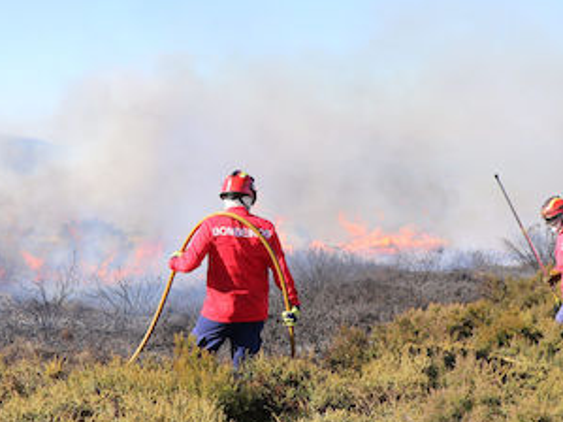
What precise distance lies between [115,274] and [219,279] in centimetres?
1620

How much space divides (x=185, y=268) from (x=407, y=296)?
8977mm

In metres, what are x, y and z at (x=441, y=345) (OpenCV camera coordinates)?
(1.67, 1.45, 8.33)

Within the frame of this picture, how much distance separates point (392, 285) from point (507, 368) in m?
8.39

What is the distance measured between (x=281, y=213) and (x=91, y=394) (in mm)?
27613

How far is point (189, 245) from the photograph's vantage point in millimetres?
7110

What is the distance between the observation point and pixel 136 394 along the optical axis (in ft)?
20.4

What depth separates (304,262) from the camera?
64.3 feet

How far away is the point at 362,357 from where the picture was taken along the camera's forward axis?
8.15 metres

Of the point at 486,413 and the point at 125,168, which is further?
the point at 125,168

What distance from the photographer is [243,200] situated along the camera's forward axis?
7.38 m

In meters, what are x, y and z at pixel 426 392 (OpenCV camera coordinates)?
(1.31, 1.69, 7.18)

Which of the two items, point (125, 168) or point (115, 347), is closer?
point (115, 347)

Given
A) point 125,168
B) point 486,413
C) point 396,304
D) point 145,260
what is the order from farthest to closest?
1. point 125,168
2. point 145,260
3. point 396,304
4. point 486,413

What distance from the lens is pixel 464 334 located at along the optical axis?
9127mm

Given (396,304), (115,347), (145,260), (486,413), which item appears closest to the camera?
(486,413)

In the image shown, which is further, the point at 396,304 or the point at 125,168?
the point at 125,168

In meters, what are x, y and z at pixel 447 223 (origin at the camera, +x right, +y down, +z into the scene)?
(8.01, 0.68, 38.93)

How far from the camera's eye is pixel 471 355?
7.88 metres

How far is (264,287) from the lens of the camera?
7492 mm

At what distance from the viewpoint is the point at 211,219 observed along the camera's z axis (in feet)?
23.6

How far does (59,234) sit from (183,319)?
42.5ft

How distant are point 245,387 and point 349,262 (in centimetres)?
1323
